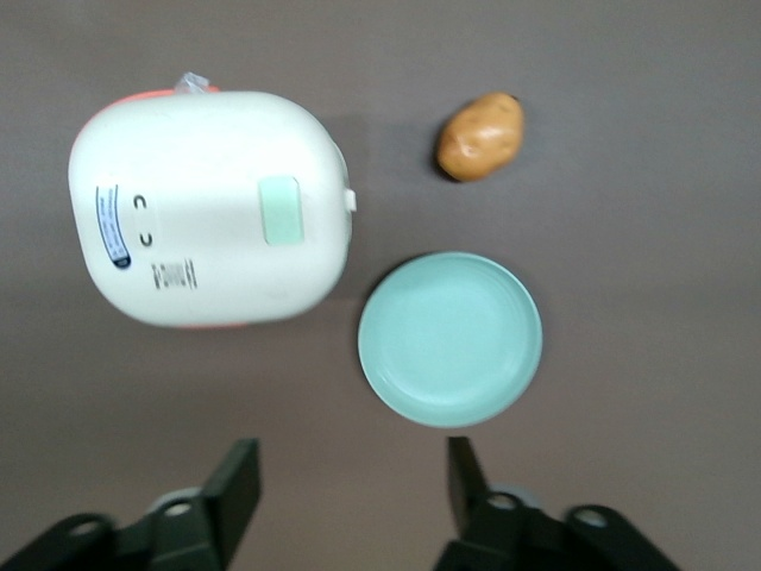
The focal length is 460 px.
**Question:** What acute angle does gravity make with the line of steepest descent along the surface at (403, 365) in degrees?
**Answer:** 86°

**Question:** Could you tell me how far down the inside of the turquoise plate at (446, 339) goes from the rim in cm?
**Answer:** 1.5 cm

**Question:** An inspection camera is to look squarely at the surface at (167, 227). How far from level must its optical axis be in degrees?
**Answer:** 88°

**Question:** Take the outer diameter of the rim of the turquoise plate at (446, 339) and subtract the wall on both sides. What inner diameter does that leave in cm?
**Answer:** 18.7 cm

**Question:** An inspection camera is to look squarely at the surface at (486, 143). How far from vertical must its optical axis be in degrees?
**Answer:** 8°

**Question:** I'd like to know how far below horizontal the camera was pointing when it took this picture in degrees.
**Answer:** 79°

